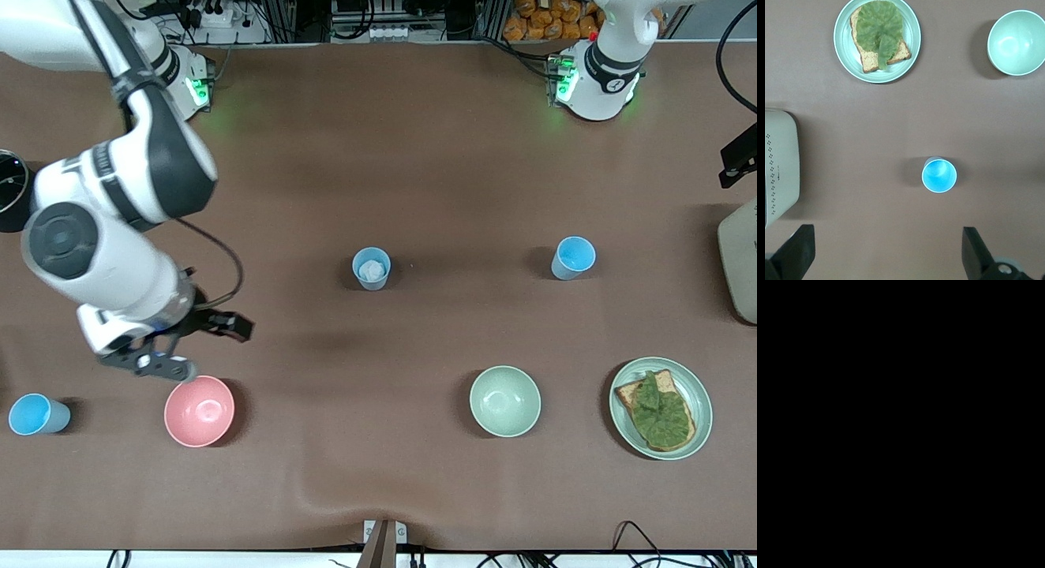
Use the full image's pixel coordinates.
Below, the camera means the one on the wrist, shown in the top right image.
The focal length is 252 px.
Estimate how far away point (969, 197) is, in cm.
65.2
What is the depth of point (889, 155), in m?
0.637
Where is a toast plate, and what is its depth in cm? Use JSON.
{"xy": [877, 38], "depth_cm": 56.0}
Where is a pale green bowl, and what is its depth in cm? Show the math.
Pixel: (1019, 42)
Endpoints: (1019, 10), (1019, 75)
Span in pixels = 75 − 10 = 65 px
Real span ≈ 13.6 cm
Distance from the camera = focal length × real span ÷ span in pixels = 252 × 13.6 ÷ 65 = 52.7 cm
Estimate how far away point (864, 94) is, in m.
0.613
